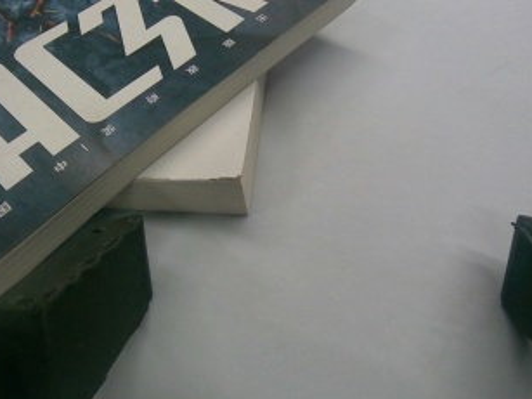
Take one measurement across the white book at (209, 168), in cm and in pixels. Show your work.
Actual span ≈ 2.6 cm
Edge pixels: (186, 139), (247, 214)
Span in the image = √((247 − 186)² + (214 − 139)²) = 97 px
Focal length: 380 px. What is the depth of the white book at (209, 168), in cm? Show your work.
Distance = focal length × actual span / span in the image = 380 × 2.6 / 97 = 10.2 cm
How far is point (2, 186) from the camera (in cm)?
8.3
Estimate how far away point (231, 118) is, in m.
0.100
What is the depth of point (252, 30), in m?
0.105
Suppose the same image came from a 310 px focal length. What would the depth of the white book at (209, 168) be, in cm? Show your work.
Distance = focal length × actual span / span in the image = 310 × 2.6 / 97 = 8.3 cm
